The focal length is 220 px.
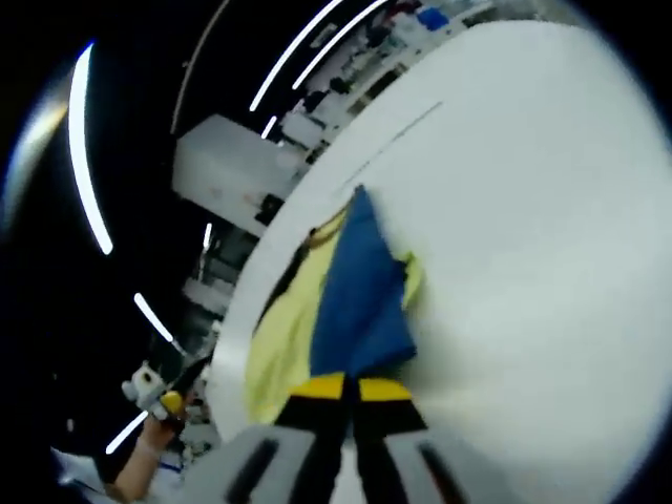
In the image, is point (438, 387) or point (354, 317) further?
point (354, 317)

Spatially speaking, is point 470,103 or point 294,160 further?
point 294,160

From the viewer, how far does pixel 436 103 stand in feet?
0.85

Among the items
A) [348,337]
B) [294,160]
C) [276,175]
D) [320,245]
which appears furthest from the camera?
[276,175]

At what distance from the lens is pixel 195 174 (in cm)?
233.9

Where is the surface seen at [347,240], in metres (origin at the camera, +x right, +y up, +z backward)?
(0.001, 0.027, -0.199)

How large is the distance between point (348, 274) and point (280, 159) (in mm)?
2674

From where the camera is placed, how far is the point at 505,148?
0.411 ft

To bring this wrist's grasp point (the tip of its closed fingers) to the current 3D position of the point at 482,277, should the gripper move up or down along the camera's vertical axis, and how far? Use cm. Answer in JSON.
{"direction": "up", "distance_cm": 5.1}

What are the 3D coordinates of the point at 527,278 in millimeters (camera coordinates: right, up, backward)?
(97, -4, -88)

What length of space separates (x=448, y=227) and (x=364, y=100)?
3.20m

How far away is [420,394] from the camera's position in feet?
0.37

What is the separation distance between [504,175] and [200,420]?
6845mm

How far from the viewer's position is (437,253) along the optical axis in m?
0.15

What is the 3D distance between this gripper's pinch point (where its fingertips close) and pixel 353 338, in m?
0.02

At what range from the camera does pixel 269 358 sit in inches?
8.80

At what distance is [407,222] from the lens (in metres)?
0.20

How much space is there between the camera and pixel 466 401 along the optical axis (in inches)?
3.45

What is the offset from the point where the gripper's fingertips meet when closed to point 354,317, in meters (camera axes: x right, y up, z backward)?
(-0.006, 0.026, -0.008)

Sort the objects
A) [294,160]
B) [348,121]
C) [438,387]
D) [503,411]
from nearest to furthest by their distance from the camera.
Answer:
[503,411]
[438,387]
[348,121]
[294,160]

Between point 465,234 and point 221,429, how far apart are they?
0.77m

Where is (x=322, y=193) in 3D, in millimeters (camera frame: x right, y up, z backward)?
(-59, 201, -545)

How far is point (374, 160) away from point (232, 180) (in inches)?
108.97

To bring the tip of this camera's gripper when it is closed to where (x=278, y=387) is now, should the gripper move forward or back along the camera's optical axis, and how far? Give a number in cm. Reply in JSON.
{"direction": "forward", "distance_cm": 7.2}

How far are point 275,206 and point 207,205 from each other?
124.2 cm

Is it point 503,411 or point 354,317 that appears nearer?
point 503,411

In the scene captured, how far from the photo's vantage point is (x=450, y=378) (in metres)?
0.10
